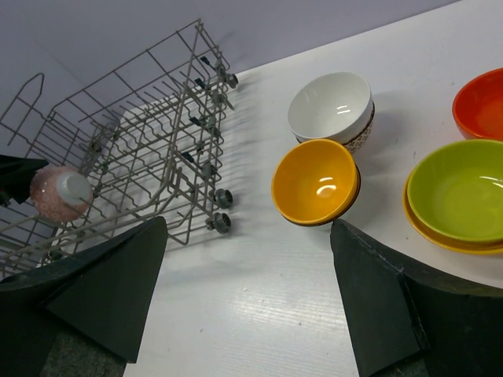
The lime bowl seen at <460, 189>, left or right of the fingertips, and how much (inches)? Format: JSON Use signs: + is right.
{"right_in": 9.0}
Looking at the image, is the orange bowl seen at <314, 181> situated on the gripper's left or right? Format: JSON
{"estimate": "right"}
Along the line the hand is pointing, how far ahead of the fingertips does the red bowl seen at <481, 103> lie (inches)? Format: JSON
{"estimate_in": 9.2}
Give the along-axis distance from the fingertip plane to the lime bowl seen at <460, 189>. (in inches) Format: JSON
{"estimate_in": 5.4}
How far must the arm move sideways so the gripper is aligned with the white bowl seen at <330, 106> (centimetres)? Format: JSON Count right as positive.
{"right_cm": 11.0}
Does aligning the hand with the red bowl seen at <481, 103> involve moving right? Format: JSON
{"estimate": true}
